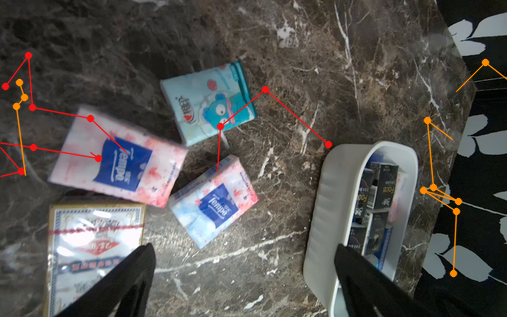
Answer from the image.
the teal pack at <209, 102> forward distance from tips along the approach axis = 9.1 cm
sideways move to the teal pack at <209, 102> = left by 3.3 cm
